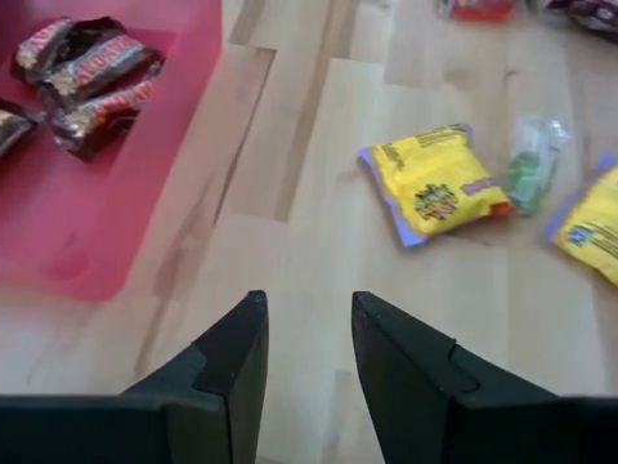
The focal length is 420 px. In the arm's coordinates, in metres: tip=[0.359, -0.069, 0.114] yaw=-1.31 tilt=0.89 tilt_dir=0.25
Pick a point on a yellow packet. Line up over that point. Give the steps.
Yellow packet: pixel (442, 191)
Spot straight below the gripper: (292, 393)
Error right in the picture ≈ 0.090 m
Error up in the picture ≈ 0.108 m
Picture right, in the arm's axes = (cos(yaw), sin(yaw)) = (cos(-1.31), sin(-1.31)) = (0.258, -0.966)
Picture up, in the arm's axes = (-sin(yaw), cos(yaw)) = (0.966, 0.258)
Move = error right * picture right + error up * picture up = 0.090 * (0.258, -0.966) + 0.108 * (0.966, 0.258) = (0.128, -0.059) m
Target = tip + move = (0.359, -0.069) + (0.128, -0.059) = (0.487, -0.128) m
Distance to move = sqrt(0.128^2 + (-0.059)^2) = 0.141 m
Lined up already (within 0.02 m)? 0.141 >= 0.02, so no
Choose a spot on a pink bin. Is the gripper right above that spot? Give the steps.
Pink bin: pixel (46, 231)
Spot straight below the gripper: (292, 393)
Error right in the picture ≈ -0.152 m
Error up in the picture ≈ 0.097 m
Picture right, in the arm's axes = (cos(yaw), sin(yaw)) = (cos(-1.31), sin(-1.31)) = (0.258, -0.966)
Picture up, in the arm's axes = (-sin(yaw), cos(yaw)) = (0.966, 0.258)
Move = error right * picture right + error up * picture up = -0.152 * (0.258, -0.966) + 0.097 * (0.966, 0.258) = (0.054, 0.172) m
Target = tip + move = (0.359, -0.069) + (0.054, 0.172) = (0.413, 0.103) m
Distance to move = sqrt(0.054^2 + 0.172^2) = 0.180 m
Lined up (within 0.02 m)? 0.180 >= 0.02, so no
